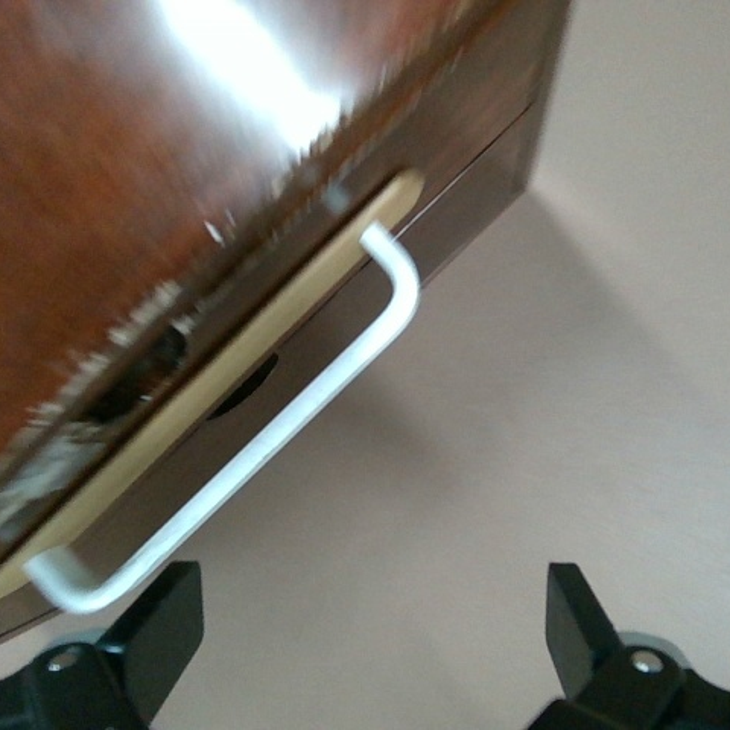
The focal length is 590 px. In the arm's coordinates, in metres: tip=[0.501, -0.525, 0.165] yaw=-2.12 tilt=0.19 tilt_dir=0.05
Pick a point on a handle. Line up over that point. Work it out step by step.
Handle: pixel (57, 571)
Spot straight below the gripper: (427, 502)
Gap right in the image ≈ -0.109 m
Gap up in the image ≈ 0.001 m
Image right, in the arm's axes = (cos(yaw), sin(yaw)) = (cos(-2.12), sin(-2.12)) = (-0.522, -0.853)
Image up, in the arm's axes = (-sin(yaw), cos(yaw)) = (0.853, -0.522)
Move = gap right × image right + gap up × image up = -0.109 × (-0.522, -0.853) + 0.001 × (0.853, -0.522) = (0.058, 0.092) m
Target = tip + move = (0.501, -0.525) + (0.058, 0.092) = (0.559, -0.433) m
Length of the move = √(0.058² + 0.092²) = 0.109 m
Lined up before moving (within 0.02 m)? 0.109 ≥ 0.02, so no
